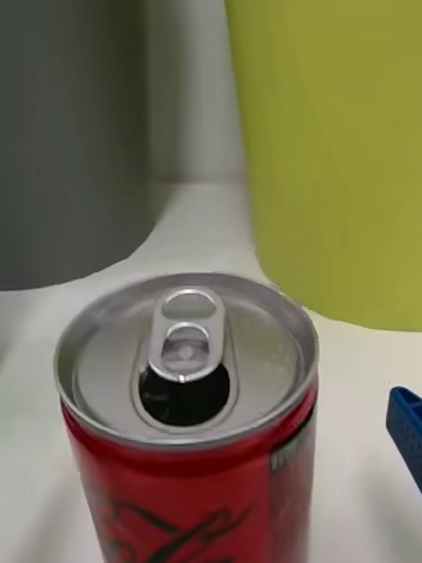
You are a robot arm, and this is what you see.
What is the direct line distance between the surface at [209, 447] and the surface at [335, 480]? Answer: 13.4 centimeters
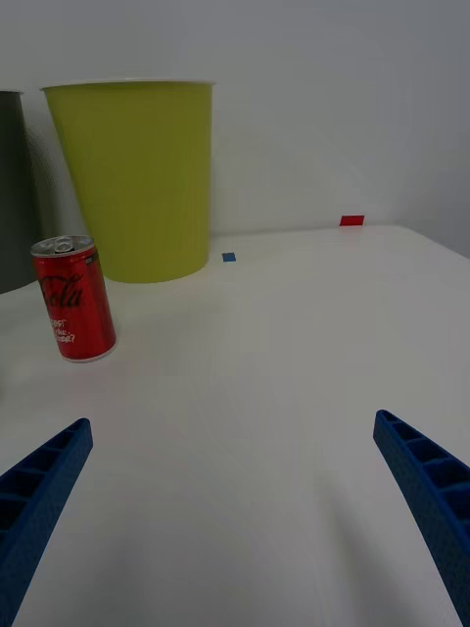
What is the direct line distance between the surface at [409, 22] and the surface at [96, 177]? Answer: 51.8 centimeters
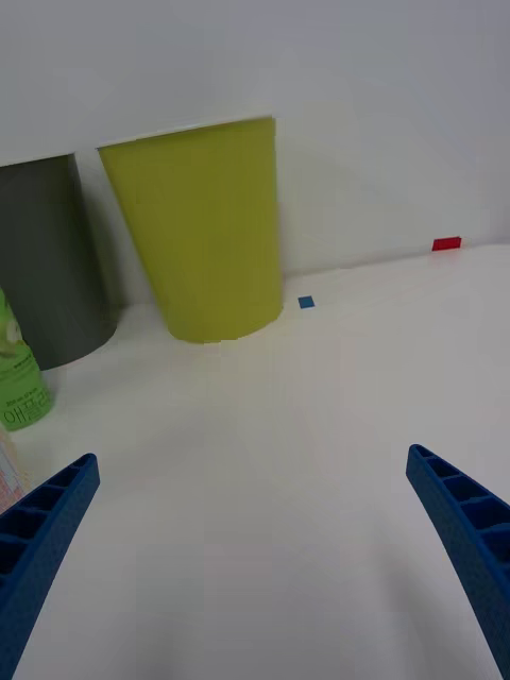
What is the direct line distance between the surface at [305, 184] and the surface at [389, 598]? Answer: 53.4 centimeters
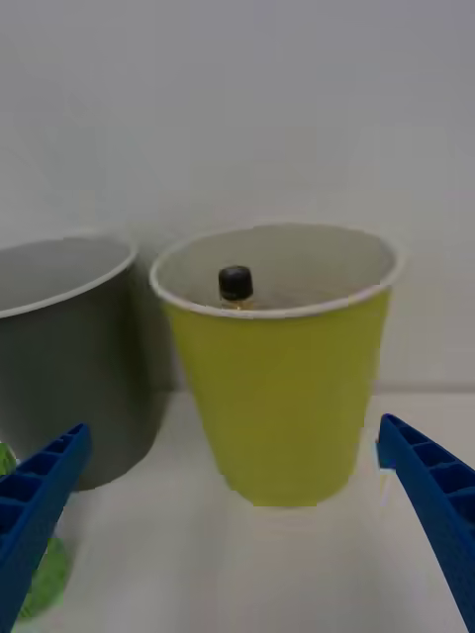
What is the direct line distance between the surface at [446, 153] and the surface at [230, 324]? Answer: 27.6 centimeters
